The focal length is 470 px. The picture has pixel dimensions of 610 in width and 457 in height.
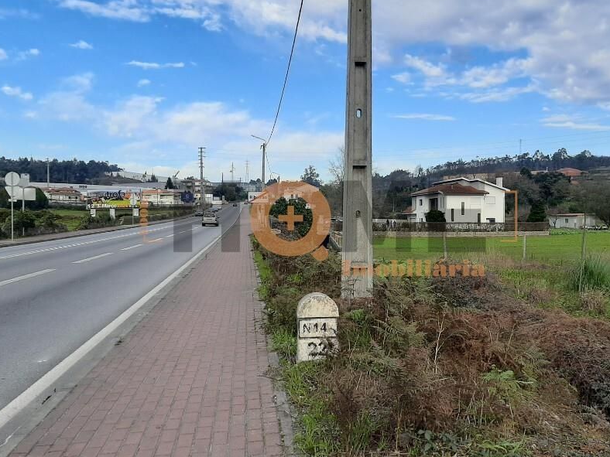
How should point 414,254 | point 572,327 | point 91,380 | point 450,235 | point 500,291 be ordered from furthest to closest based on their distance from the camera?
point 450,235
point 414,254
point 500,291
point 572,327
point 91,380

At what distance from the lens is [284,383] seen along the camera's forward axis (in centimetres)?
482

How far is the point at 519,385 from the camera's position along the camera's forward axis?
4551 mm

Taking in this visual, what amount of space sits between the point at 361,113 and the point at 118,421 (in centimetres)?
436

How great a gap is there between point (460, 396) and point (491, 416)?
275mm

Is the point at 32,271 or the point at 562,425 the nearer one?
the point at 562,425

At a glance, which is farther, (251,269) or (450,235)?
(450,235)

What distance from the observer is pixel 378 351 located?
4602mm

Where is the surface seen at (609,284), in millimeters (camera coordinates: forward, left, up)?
(10028, -6687, -1242)

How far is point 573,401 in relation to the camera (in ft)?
14.2

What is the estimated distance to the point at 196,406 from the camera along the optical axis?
14.3ft

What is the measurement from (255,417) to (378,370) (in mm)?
1264

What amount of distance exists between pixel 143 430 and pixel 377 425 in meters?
1.89

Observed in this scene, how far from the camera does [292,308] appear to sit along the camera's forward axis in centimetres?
671

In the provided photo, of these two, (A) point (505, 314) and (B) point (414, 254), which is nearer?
(A) point (505, 314)

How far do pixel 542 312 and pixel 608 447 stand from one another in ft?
13.2

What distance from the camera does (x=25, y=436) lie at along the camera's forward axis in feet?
12.7

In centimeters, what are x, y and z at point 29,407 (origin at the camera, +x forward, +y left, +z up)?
(450, 254, -166)

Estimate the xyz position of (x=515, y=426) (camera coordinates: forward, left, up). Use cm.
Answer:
(369, -168, -158)

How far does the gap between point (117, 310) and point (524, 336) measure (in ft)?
22.8

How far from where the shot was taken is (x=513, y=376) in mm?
4630

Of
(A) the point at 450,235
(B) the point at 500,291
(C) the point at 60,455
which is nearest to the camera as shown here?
(C) the point at 60,455

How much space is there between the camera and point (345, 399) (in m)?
3.54
